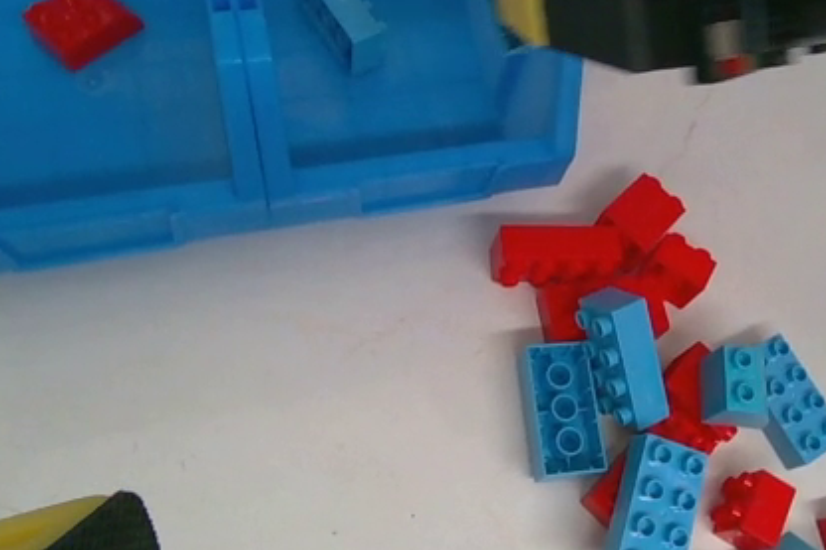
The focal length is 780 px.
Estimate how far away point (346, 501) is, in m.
0.361
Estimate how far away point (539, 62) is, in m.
0.398
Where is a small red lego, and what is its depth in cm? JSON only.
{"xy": [78, 24], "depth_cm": 40.7}
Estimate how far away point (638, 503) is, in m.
0.347
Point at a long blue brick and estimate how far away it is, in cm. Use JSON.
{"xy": [560, 404], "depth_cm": 38.8}
